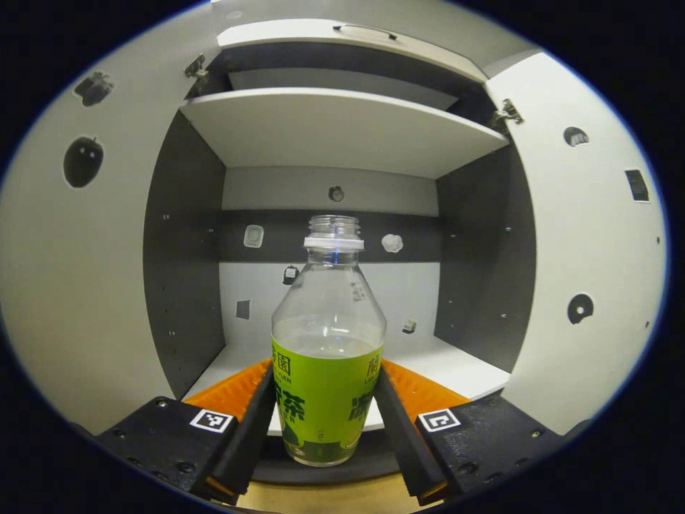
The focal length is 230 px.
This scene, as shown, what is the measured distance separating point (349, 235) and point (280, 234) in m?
0.334

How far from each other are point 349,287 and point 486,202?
0.376 meters

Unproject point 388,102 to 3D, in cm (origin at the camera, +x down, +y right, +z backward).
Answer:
(-22.1, 6.3, -22.2)

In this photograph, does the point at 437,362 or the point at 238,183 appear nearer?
the point at 437,362

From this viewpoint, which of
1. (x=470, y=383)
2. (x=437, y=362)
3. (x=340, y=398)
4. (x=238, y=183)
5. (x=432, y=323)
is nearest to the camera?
(x=340, y=398)

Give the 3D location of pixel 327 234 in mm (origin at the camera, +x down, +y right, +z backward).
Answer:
(-13, -7, -116)

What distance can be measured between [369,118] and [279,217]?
265mm

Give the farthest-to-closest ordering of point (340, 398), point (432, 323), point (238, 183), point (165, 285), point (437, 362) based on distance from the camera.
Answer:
point (432, 323) → point (238, 183) → point (437, 362) → point (165, 285) → point (340, 398)

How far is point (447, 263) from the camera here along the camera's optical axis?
0.476m

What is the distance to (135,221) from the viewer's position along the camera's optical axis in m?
0.139

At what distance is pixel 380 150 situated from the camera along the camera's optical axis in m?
0.369

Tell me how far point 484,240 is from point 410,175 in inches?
9.57

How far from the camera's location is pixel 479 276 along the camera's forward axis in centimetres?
37.3

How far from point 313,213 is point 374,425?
41.5 centimetres

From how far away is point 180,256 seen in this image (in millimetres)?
247

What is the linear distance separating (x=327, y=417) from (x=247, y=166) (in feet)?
1.589

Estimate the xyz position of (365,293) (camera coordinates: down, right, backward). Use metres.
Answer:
(0.022, 0.012, -0.116)

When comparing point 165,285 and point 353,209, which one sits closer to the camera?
point 165,285

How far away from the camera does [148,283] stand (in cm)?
16.9

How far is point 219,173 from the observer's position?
368mm

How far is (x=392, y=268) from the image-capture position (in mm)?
477

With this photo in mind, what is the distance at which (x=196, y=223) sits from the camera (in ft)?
0.968

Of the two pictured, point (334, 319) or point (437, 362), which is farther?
point (437, 362)
